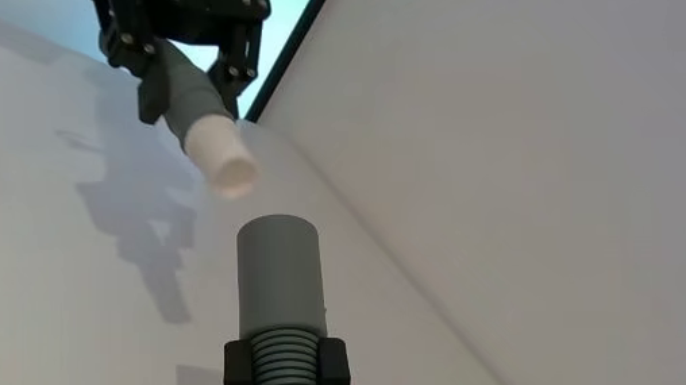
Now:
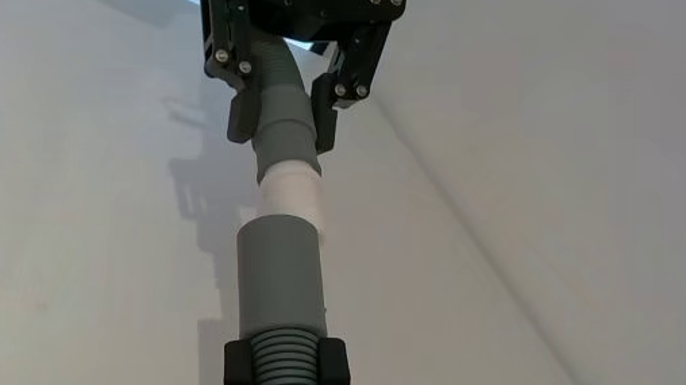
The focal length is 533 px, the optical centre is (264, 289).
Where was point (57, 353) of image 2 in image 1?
[13, 368]
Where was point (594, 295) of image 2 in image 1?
[525, 318]
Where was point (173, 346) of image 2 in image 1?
[132, 364]
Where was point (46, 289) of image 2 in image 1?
[0, 311]
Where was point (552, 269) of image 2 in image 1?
[485, 299]
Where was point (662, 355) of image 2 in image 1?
[591, 367]
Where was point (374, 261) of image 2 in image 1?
hidden
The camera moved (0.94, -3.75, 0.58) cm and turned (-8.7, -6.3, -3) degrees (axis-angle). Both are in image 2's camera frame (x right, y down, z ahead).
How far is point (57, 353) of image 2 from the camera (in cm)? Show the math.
In image 1: (13, 368)
Lens distortion: small
Corrected for the turn = (13, 368) rotated by (8.7, 6.3, 3) degrees = (82, 274)
Parallax in y = 274 − 353 = -79 px
Pixels from centre = 274 − 289 = -15 px
Depth = (focal length × move down − pixels from centre × move ahead) / parallax = (533 × (-3.75) − (-15) × 0.58) / (-79) = (-1998.75 − (-8.7)) / (-79) = -1990.05 / (-79) = 25.2 cm
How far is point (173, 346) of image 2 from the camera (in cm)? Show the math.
In image 1: (132, 364)
Lens distortion: small
Corrected for the turn = (132, 364) rotated by (8.7, 6.3, 3) degrees = (192, 277)
Parallax in y = 277 − 346 = -69 px
Pixels from centre = 277 − 289 = -12 px
Depth = (focal length × move down − pixels from centre × move ahead) / parallax = (533 × (-3.75) − (-12) × 0.58) / (-69) = (-1998.75 − (-6.96)) / (-69) = -1991.79 / (-69) = 28.9 cm
